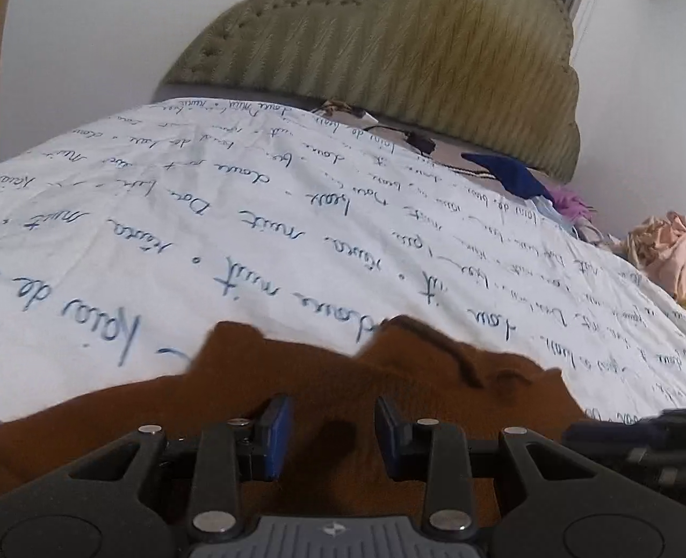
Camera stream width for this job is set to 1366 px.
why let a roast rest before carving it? Resting helps the meat hold on to its juices when you cut it.
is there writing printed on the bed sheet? Yes, cursive script
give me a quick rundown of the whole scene The gripper's two dark jaws are at the bottom of the view, facing a brown piece of clothing on a bed. The sheet is white with blue cursive lettering. A padded olive headboard stands at the back, with a few loose fabrics in blue, pink and peach near the right side.
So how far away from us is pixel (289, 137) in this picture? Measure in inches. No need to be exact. about 17 inches
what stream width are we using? 1366 px
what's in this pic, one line A brown garment lies in front of the gripper on a bed with a white, script-printed sheet, with a padded headboard and some loose fabrics behind it.
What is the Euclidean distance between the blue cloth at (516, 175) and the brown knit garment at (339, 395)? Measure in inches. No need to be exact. about 42 inches
